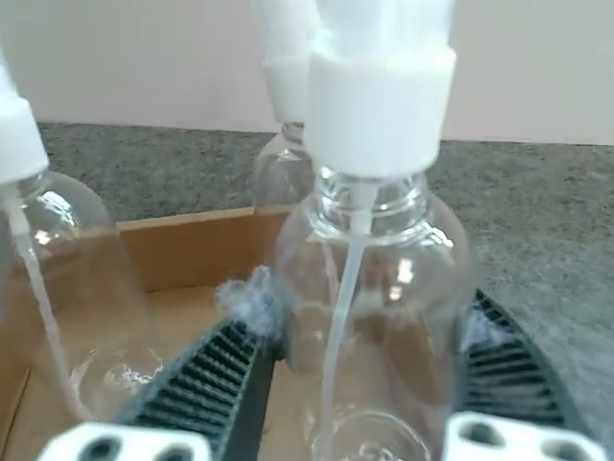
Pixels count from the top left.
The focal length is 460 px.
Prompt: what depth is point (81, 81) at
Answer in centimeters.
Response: 33.0 centimeters

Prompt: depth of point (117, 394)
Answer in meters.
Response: 0.181 meters

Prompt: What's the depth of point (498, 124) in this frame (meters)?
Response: 0.317 meters

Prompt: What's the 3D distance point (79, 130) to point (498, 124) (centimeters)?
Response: 31.0 centimeters

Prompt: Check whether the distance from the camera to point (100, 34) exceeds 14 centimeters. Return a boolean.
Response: True

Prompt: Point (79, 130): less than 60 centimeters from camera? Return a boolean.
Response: True

